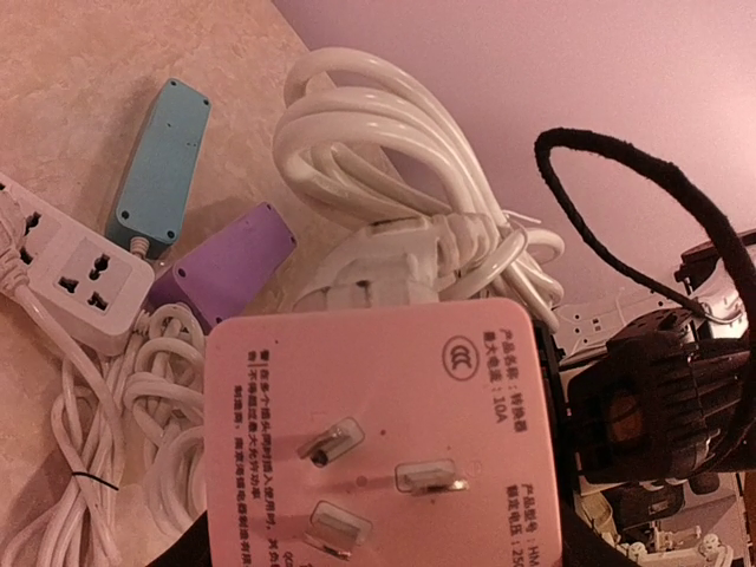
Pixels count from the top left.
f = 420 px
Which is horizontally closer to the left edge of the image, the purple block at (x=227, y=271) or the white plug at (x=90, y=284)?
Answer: the white plug
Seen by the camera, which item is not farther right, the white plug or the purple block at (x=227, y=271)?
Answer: the white plug
